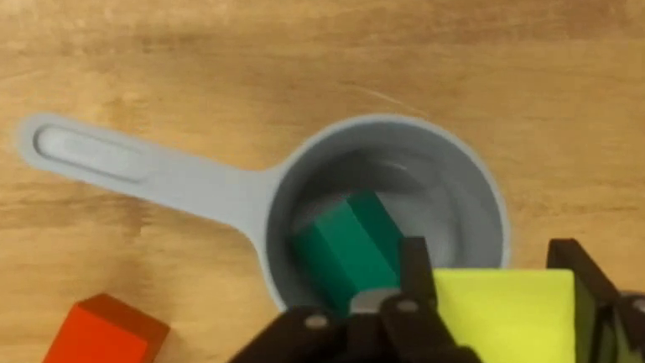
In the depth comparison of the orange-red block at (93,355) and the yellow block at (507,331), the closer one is the yellow block.
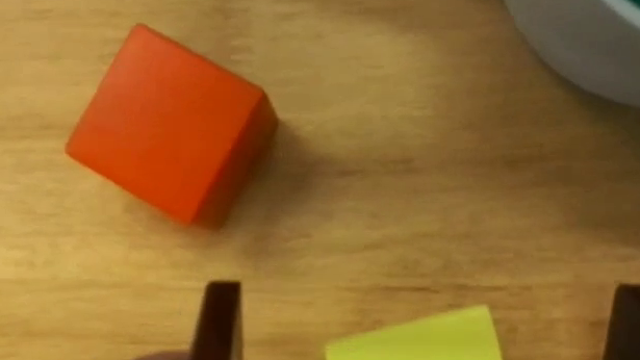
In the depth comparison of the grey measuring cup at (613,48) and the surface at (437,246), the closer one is the grey measuring cup at (613,48).
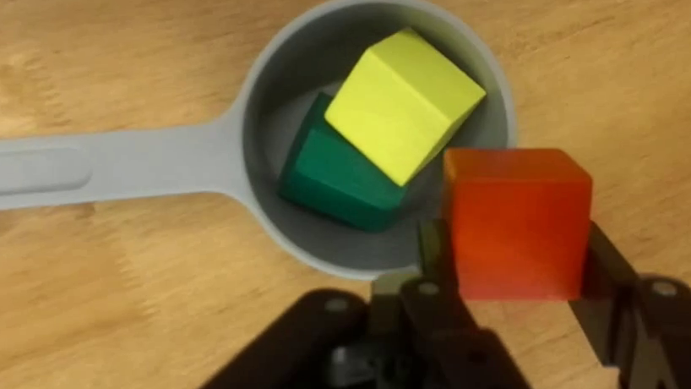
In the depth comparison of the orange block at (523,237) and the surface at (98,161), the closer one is the orange block at (523,237).
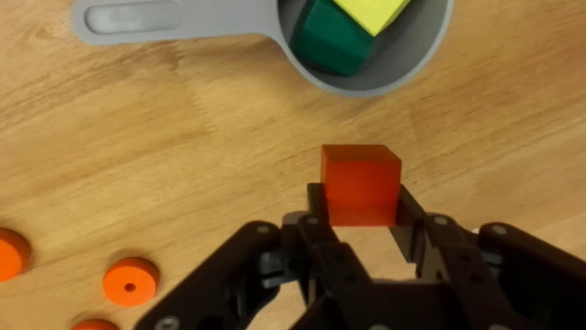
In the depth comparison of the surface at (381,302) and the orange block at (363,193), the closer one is the surface at (381,302).
